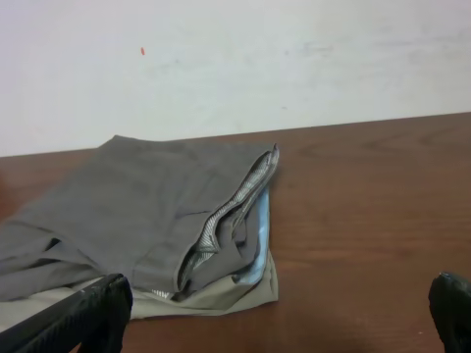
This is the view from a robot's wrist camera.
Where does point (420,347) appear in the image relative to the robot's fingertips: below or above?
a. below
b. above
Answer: a. below
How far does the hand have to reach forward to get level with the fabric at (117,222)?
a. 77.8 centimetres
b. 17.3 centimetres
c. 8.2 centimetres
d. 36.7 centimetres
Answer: b. 17.3 centimetres
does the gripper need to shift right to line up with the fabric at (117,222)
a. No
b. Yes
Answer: a. No
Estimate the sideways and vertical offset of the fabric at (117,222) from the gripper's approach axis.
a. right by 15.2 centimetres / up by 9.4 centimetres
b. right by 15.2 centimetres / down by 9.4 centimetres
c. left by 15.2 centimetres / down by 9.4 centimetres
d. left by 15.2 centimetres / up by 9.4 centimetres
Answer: c. left by 15.2 centimetres / down by 9.4 centimetres
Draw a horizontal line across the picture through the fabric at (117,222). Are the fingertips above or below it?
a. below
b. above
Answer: a. below
